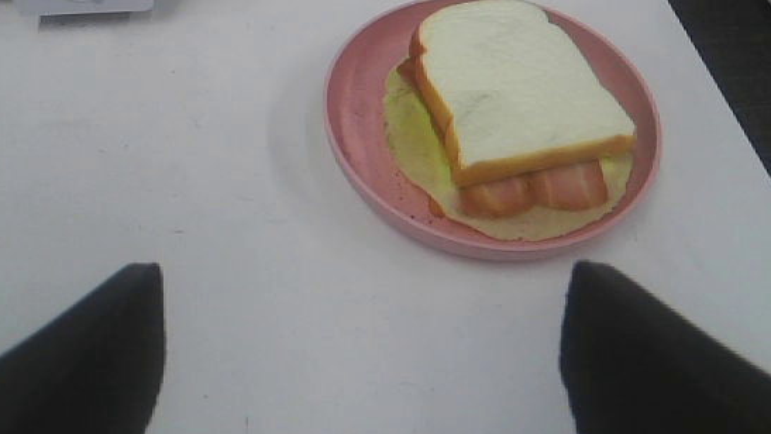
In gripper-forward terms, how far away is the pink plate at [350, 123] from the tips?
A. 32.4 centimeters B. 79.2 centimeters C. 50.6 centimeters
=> A
